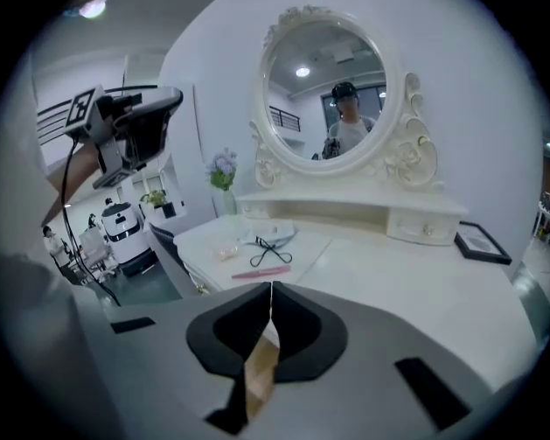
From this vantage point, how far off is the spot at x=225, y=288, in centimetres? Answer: 20.4 cm
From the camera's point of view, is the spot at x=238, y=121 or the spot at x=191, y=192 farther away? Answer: the spot at x=191, y=192
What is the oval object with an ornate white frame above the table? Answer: A mirror
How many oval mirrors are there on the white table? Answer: One
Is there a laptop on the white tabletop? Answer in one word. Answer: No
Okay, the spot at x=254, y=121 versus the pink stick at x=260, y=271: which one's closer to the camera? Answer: the pink stick at x=260, y=271
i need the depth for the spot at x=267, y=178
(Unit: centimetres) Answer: 57.2 cm
